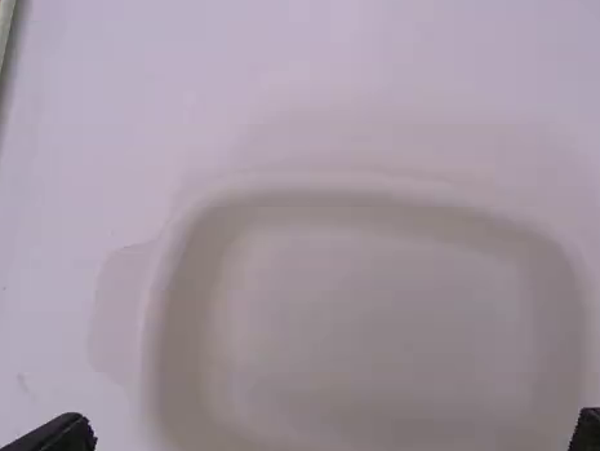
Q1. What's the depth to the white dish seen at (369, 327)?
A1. Close to 242 millimetres.

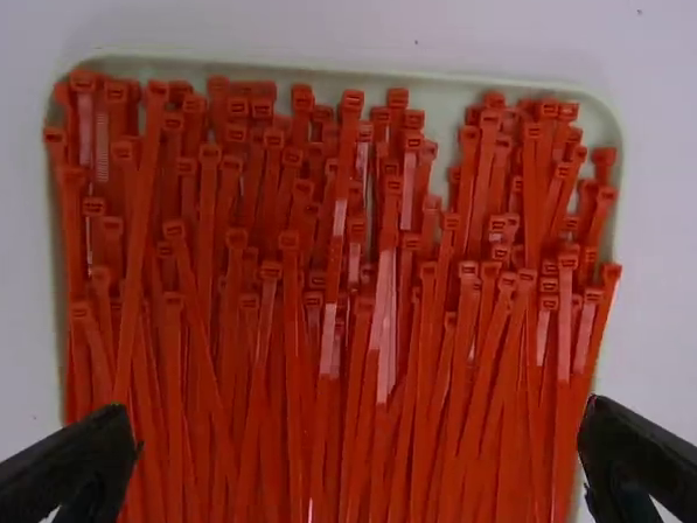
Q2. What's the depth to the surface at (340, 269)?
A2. Close to 207 millimetres.

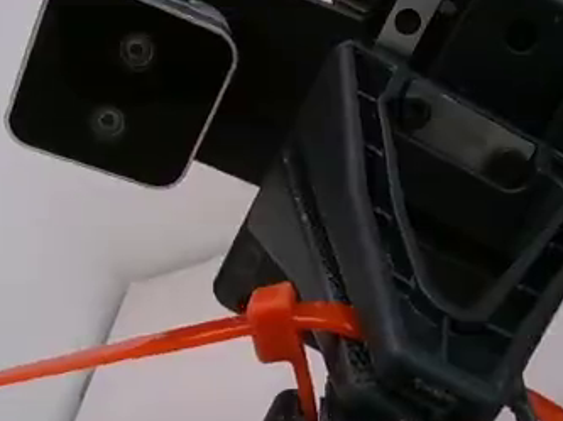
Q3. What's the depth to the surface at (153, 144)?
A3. Close to 155 millimetres.

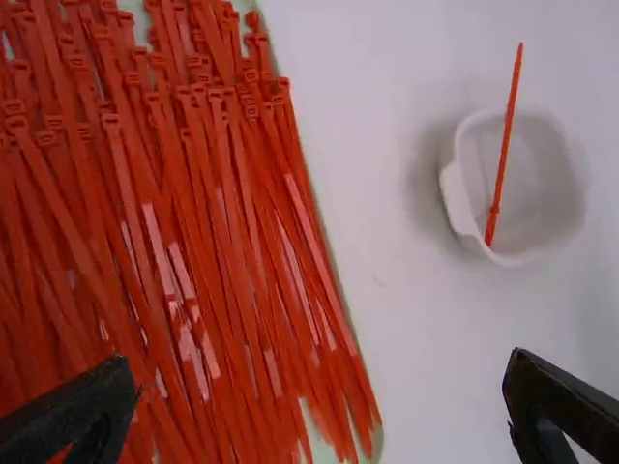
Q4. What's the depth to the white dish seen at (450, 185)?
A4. Close to 305 millimetres.

